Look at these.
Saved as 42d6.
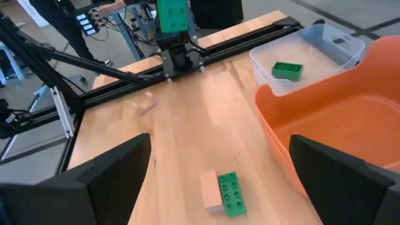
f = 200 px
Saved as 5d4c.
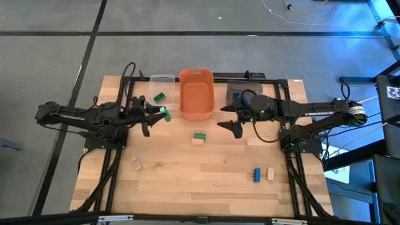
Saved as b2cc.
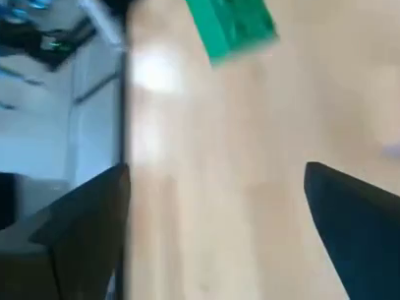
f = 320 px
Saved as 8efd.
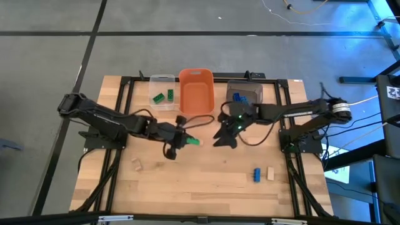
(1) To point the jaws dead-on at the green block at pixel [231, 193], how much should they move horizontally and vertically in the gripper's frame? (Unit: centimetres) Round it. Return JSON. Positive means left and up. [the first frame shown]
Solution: {"left_cm": -4, "up_cm": -18}
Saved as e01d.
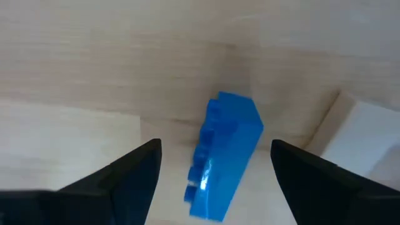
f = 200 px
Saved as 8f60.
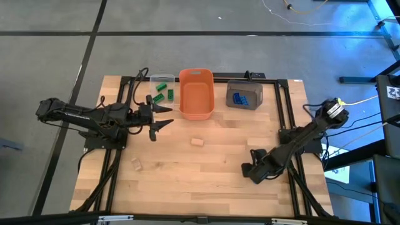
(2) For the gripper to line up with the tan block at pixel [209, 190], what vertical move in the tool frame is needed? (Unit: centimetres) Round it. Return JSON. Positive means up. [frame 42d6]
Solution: {"up_cm": -18}
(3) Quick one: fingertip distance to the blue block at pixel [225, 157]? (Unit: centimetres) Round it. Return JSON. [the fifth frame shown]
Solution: {"estimate_cm": 2}
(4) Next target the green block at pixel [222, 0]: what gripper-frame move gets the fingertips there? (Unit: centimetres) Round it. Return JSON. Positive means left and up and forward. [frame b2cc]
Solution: {"left_cm": 0, "up_cm": 6, "forward_cm": 6}
